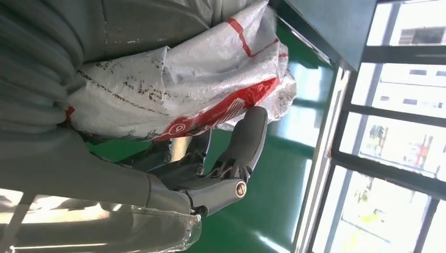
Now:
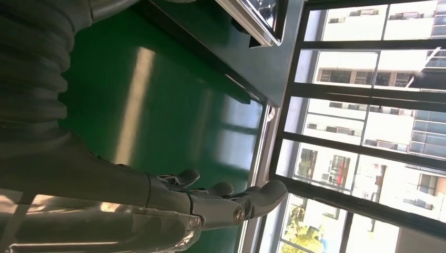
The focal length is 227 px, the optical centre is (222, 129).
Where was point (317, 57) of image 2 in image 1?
[398, 12]
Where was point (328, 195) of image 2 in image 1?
[401, 176]
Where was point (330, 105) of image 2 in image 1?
[411, 72]
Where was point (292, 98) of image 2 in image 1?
[362, 65]
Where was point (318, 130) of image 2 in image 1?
[393, 102]
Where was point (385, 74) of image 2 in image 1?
out of view
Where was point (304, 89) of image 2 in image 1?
[379, 53]
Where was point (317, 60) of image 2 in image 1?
[397, 17]
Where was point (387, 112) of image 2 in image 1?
out of view
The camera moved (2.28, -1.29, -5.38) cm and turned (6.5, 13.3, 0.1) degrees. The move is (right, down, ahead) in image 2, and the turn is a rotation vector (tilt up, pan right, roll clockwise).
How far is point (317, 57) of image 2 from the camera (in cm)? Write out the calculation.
Match in image 1: (398, 12)
Lens distortion: small
Corrected for the turn = (398, 12) rotated by (-6.5, -13.3, -0.1) degrees = (320, 55)
Shift in x = 320 - 317 = 3 px, too small to triangulate
Estimated depth: about 287.8 cm
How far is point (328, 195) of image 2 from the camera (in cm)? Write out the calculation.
Match in image 1: (401, 176)
Lens distortion: small
Corrected for the turn = (401, 176) rotated by (-6.5, -13.3, -0.1) degrees = (331, 195)
Shift in x = 331 - 328 = 3 px, too small to triangulate
Estimated depth: about 235.2 cm
